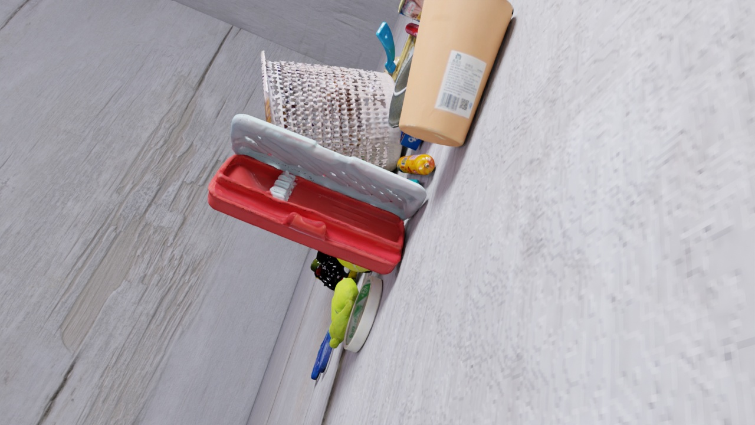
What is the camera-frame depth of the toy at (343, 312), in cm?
69.4
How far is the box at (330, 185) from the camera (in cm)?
53.4
